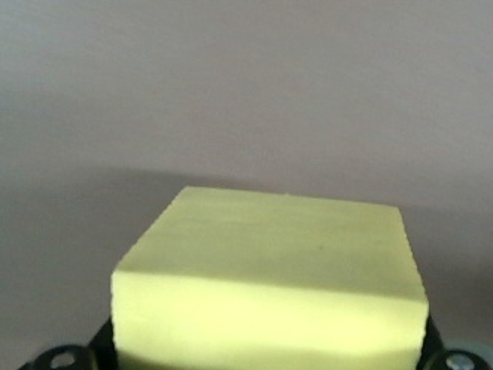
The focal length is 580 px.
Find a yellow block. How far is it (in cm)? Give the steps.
Position in the image: (268, 312)
Endpoints: (113, 321), (425, 321)
Size in the image = 425 - 113 = 312 px
Actual size ≈ 6.2 cm
Depth = focal length * actual size / size in the image = 580 * 6.2 / 312 = 11.5 cm
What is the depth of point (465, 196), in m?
0.258
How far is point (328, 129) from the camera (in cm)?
25.2
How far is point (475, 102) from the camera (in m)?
0.258
